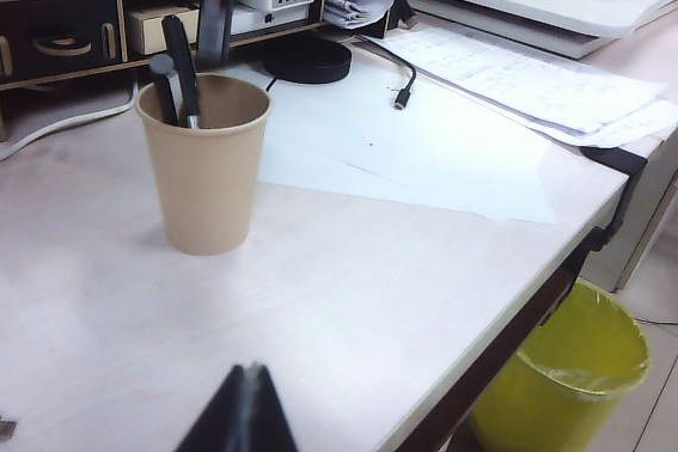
1. The cup at (206, 165), left of the hand or right of it? Format: JSON
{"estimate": "left"}
2. How far ahead along the tool axis is the cup at (206, 165) from the TCP? I need it in mm. Format: JSON
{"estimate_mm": 192}
